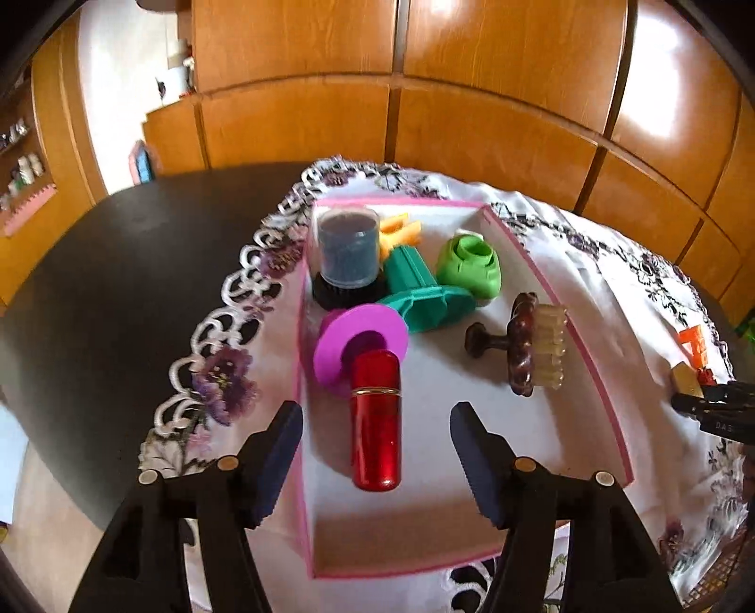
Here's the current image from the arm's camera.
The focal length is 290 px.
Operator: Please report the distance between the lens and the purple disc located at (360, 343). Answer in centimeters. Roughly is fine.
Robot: Approximately 16 centimeters.
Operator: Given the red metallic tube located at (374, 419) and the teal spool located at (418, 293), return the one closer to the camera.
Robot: Going with the red metallic tube.
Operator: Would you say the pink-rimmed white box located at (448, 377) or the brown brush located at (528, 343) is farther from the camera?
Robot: It would be the pink-rimmed white box.
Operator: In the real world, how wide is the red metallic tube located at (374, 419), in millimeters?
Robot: Around 25 millimeters, I'd say.
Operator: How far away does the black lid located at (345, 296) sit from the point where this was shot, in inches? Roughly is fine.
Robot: Close to 8 inches.
